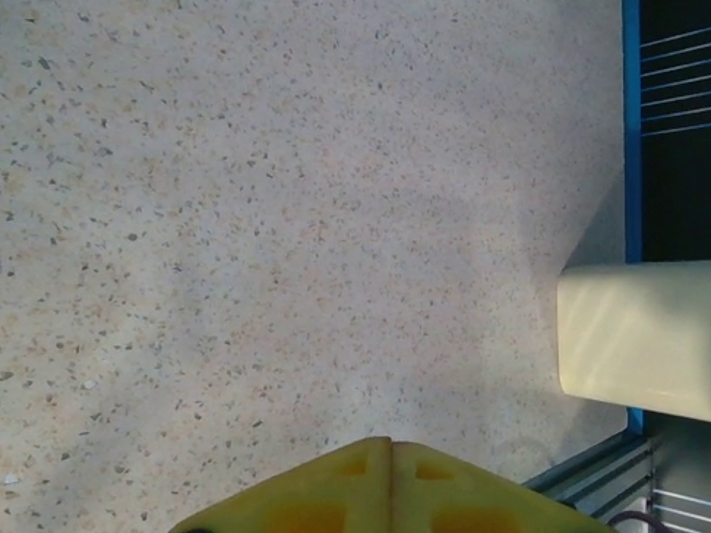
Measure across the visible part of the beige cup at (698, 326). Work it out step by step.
True size ≈ 12.1 cm
Opposite edges: (696, 260), (702, 418)
Size in the image = √((702 − 696)² + (418 − 260)²) = 158 px
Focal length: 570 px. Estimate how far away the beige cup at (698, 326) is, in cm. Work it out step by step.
Depth = focal length × true size / size in the image = 570 × 12.1 / 158 = 43.7 cm
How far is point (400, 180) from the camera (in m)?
0.366
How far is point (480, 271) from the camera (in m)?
0.429
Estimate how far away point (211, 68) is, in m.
0.270
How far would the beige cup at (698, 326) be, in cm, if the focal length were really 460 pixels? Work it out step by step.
Depth = focal length × true size / size in the image = 460 × 12.1 / 158 = 35.2 cm
